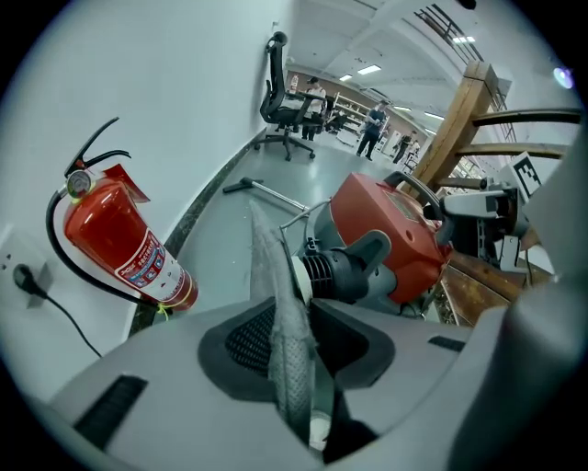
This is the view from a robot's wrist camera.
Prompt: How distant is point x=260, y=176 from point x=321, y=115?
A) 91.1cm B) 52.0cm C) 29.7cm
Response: A

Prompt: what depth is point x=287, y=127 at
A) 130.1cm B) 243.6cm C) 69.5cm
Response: A

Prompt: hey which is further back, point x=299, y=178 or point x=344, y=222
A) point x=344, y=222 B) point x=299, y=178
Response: B

